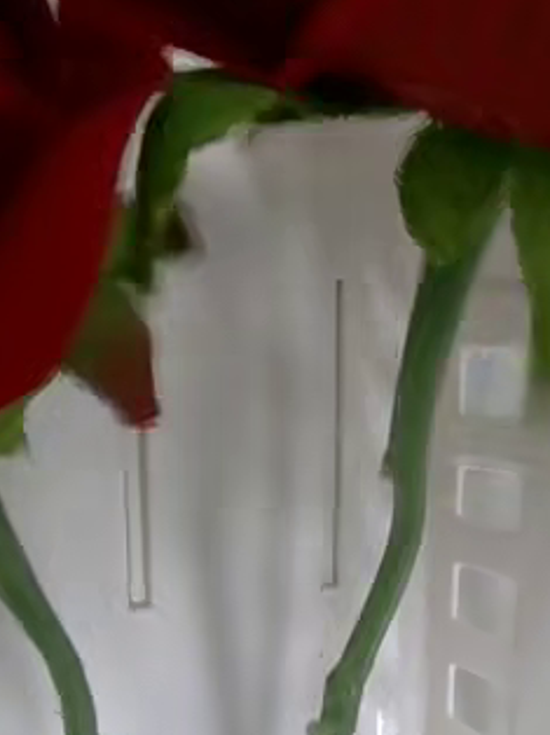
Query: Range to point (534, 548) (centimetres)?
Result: It's about 20.2 centimetres away.
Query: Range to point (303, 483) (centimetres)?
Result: It's about 21.6 centimetres away.
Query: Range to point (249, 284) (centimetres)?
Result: It's about 21.1 centimetres away.
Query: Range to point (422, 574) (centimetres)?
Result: It's about 22.9 centimetres away.
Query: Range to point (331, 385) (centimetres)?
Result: It's about 21.9 centimetres away.
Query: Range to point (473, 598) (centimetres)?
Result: It's about 21.7 centimetres away.
